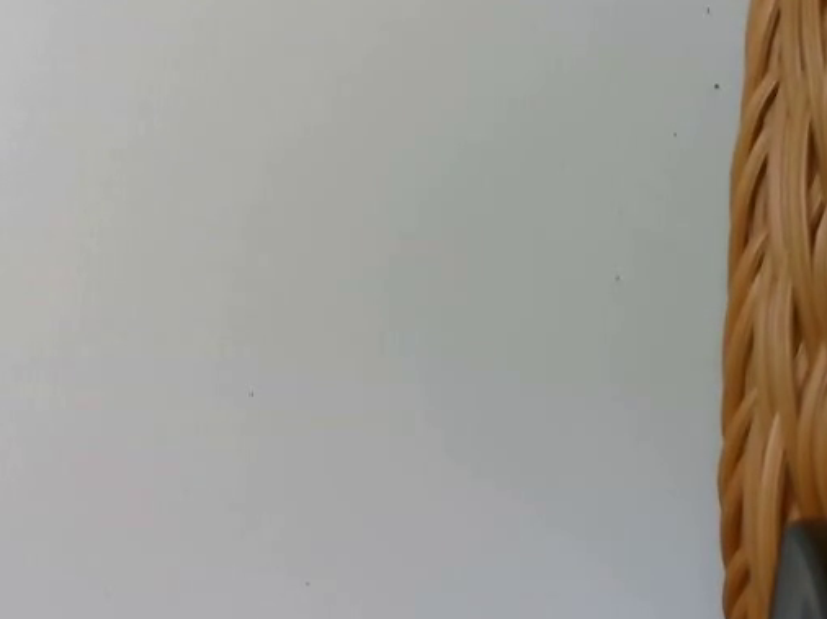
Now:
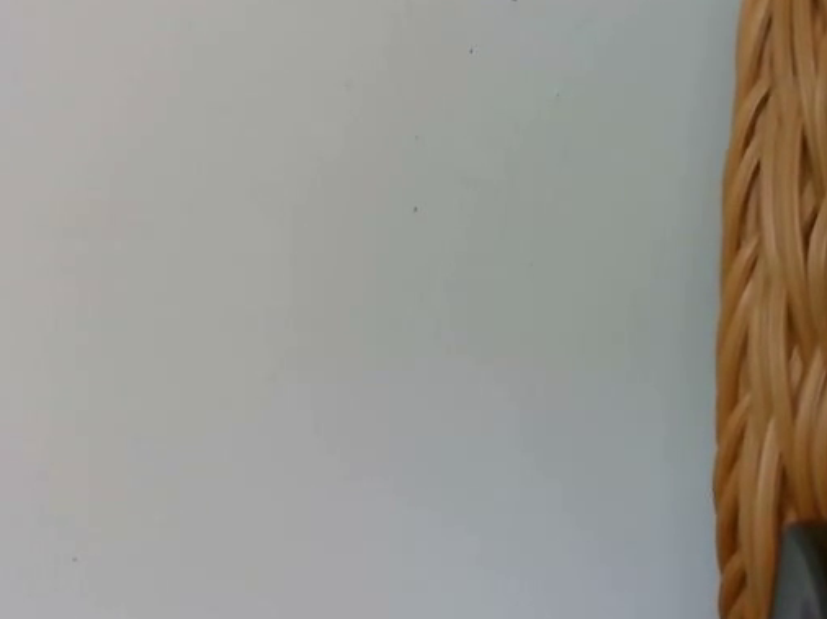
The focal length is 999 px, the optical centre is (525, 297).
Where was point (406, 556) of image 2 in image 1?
[594, 610]
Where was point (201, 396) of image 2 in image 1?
[420, 442]
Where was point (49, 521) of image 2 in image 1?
[286, 549]
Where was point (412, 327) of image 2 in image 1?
[608, 390]
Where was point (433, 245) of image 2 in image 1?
[631, 314]
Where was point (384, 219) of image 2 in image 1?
[588, 287]
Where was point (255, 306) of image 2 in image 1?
[471, 362]
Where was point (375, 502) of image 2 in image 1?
[567, 555]
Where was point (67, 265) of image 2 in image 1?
[316, 318]
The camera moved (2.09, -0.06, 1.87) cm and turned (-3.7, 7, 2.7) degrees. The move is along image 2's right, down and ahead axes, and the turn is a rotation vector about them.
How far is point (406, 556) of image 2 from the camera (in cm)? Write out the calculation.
In image 1: (594, 610)
Lens distortion: small
Without the rotation = (594, 610) rotated by (3.7, -7, -2.7) degrees = (485, 539)
Parallax in x = 485 - 406 = 79 px
Pixels from centre = 485 - 525 = -40 px
Depth = (focal length * move right - pixels from centre * move ahead) / parallax = (999 * 2.09 - (-40) * 1.87) / 79 = (2087.91 - (-74.8)) / 79 = 2162.71 / 79 = 27.4 cm
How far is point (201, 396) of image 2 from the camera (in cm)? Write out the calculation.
In image 1: (420, 442)
Lens distortion: small
Without the rotation = (420, 442) rotated by (3.7, -7, -2.7) degrees = (301, 387)
Parallax in x = 301 - 201 = 100 px
Pixels from centre = 301 - 525 = -224 px
Depth = (focal length * move right - pixels from centre * move ahead) / parallax = (999 * 2.09 - (-224) * 1.87) / 100 = (2087.91 - (-418.88)) / 100 = 2506.79 / 100 = 25.1 cm
